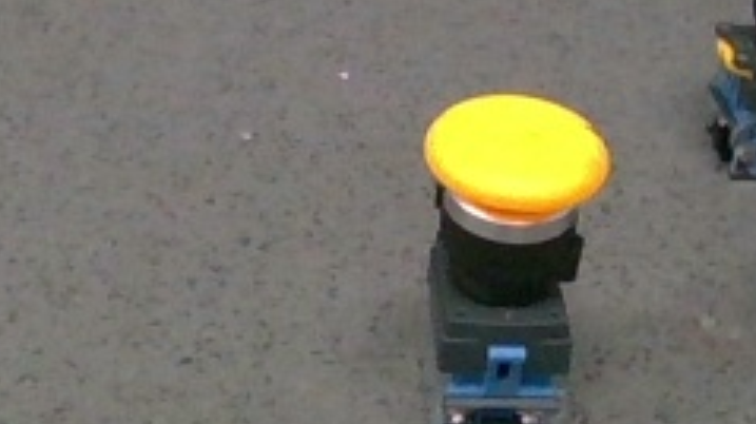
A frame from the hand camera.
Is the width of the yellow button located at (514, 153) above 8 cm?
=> no
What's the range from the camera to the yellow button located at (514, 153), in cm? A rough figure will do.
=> 26
